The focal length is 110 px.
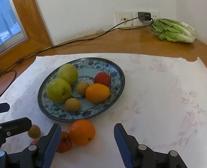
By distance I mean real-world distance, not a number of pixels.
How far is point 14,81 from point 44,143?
1.164 feet

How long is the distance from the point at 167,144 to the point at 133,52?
0.269 meters

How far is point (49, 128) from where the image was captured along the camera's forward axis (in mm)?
163

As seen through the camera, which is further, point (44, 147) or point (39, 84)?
point (39, 84)

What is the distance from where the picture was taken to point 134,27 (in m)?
0.516

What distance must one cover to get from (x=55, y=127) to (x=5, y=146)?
6.72 inches

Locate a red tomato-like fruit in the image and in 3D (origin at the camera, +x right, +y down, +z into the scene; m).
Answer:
(64, 142), at (-0.047, 0.072, 0.121)

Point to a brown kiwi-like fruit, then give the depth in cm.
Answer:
(34, 131), 14.2 cm

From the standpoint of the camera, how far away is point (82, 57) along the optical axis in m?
0.340

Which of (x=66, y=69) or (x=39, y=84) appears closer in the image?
(x=66, y=69)

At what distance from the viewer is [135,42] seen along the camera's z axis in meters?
0.379

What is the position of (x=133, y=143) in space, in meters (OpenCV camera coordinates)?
(0.026, 0.046, 0.079)

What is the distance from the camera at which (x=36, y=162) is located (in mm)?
51

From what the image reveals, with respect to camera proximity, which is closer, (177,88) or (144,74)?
(177,88)

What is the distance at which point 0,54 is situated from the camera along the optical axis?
425 millimetres

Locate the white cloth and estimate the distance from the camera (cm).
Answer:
(161,101), 17.5 cm

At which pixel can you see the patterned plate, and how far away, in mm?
(117, 76), 220 mm

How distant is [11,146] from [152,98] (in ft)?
0.911

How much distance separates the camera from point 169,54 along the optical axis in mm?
301

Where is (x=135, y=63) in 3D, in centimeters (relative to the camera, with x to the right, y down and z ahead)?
(7.9, -5.1, 27.0)

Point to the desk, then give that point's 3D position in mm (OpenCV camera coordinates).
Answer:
(143, 47), at (134, -124, 348)

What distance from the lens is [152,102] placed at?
0.178m
